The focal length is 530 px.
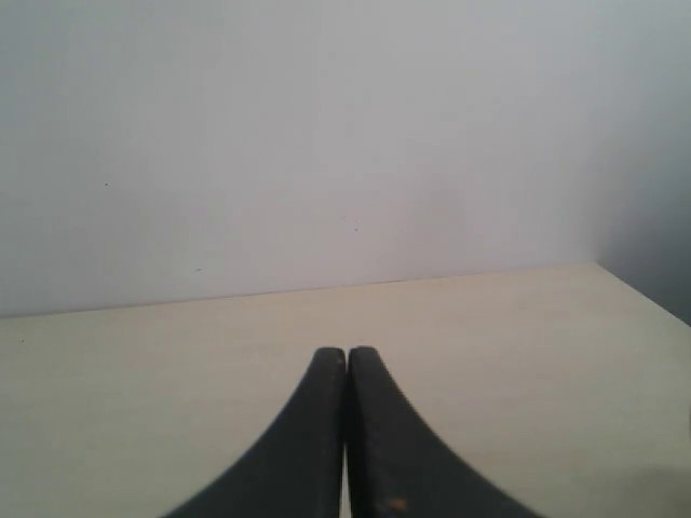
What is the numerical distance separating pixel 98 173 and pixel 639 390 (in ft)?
2.025

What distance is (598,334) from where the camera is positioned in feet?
1.931

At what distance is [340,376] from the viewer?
0.100 m

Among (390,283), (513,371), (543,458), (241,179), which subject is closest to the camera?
(543,458)

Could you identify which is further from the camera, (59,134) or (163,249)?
(163,249)

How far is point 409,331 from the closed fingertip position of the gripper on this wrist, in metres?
0.496

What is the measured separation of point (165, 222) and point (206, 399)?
25.5 centimetres

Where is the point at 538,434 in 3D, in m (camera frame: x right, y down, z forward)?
(0.161, 0.162, 0.444)

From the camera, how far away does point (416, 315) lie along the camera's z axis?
63.9 cm

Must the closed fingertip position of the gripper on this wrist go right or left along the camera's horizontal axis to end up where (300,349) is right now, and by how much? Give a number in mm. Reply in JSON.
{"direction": "left", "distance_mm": 48}

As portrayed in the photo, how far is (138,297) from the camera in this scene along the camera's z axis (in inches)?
27.56

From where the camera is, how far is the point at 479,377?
521 millimetres

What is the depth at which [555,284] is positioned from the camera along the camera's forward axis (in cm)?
70.8

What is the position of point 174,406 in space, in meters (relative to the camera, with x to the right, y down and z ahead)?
(-0.156, 0.155, 0.495)

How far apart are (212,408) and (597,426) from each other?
0.335m

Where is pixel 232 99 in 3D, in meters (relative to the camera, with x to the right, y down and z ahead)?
(-0.128, -0.160, 0.618)

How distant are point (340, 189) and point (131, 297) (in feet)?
1.010

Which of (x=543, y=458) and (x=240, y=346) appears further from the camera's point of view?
(x=240, y=346)

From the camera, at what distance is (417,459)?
0.243 feet

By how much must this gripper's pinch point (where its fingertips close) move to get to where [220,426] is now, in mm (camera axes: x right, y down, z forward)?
(-108, 130, 345)

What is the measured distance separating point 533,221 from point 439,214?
134 millimetres

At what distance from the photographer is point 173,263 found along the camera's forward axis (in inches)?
27.09

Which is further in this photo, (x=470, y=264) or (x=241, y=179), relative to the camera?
(x=470, y=264)

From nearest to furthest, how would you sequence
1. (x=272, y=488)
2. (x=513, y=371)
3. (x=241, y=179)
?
(x=272, y=488), (x=513, y=371), (x=241, y=179)

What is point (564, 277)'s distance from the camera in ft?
2.378

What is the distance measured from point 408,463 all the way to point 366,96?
1.956 feet

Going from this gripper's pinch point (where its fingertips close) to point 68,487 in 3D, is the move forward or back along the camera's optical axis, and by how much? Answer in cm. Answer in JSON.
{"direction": "forward", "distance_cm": 28.8}
